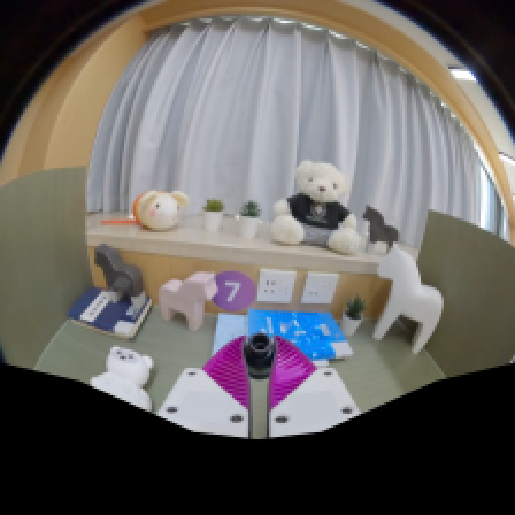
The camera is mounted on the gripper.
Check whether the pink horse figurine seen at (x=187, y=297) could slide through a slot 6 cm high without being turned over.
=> No.
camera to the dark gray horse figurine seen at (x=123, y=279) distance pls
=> Approximately 39.8 cm.
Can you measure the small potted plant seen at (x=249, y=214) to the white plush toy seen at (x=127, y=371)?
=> Approximately 46.4 cm.
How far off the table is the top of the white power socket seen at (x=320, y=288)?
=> Approximately 14.4 cm.
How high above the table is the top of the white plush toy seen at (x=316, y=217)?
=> Approximately 41.3 cm.
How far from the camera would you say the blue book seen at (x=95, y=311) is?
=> Approximately 37.1 cm.
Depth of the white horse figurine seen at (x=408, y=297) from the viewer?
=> Approximately 39.4 cm.
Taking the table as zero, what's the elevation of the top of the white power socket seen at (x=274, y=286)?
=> Approximately 14.2 cm.
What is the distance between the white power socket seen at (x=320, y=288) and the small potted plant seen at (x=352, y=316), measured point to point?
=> Approximately 12.3 cm.
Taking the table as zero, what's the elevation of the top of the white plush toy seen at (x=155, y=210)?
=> Approximately 29.4 cm.
